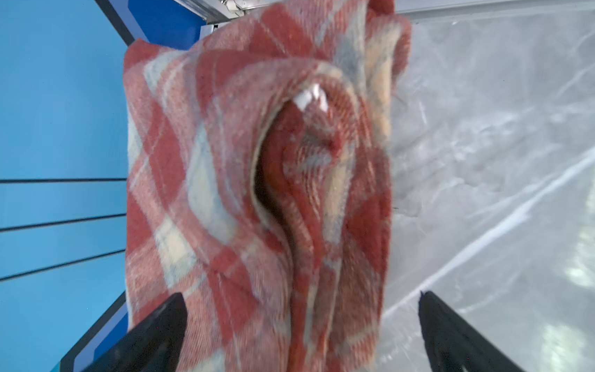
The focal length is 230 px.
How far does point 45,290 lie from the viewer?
0.705 ft

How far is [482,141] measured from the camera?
4.73 inches

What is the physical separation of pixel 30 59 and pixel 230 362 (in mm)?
242

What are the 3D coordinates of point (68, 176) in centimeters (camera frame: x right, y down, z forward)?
(-19.9, -0.8, 20.7)

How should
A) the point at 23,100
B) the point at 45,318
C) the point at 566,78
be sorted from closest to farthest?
the point at 566,78 < the point at 23,100 < the point at 45,318

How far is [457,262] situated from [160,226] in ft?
0.635

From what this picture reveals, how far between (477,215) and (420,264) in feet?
0.130

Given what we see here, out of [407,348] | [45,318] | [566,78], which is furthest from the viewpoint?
[45,318]

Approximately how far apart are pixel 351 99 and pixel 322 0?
1.54 inches

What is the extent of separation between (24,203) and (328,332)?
0.811ft

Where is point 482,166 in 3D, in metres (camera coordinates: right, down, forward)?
(0.097, -0.010, 0.121)

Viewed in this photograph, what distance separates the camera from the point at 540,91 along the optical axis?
107mm

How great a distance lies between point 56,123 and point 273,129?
226 millimetres

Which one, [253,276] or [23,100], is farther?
[23,100]

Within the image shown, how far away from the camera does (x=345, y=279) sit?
0.369ft

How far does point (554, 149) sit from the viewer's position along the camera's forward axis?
0.350 feet

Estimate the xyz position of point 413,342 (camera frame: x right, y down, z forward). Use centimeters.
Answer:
(6.9, 8.6, 14.3)

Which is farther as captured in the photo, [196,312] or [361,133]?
[196,312]

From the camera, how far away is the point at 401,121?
0.140 metres

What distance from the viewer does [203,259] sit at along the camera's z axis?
15.1cm

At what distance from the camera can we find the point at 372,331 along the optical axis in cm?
11.4

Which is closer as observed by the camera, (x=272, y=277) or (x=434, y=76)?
(x=272, y=277)

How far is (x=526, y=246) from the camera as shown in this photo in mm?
114
